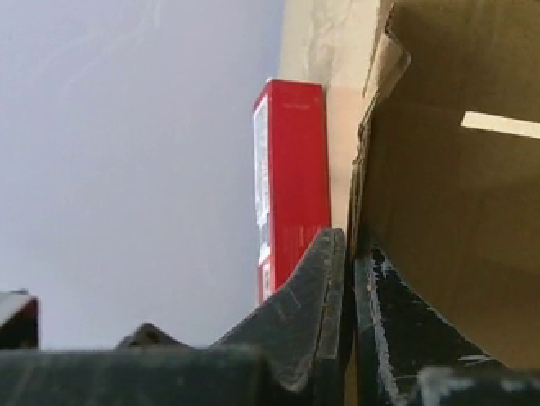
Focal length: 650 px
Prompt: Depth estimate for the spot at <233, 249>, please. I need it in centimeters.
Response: 68.9 cm

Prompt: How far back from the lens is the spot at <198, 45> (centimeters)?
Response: 65.0 cm

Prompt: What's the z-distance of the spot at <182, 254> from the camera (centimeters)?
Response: 68.1 cm

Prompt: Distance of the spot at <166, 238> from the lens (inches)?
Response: 26.6 in

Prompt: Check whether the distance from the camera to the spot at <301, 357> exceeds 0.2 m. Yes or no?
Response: no

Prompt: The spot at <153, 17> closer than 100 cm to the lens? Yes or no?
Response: yes

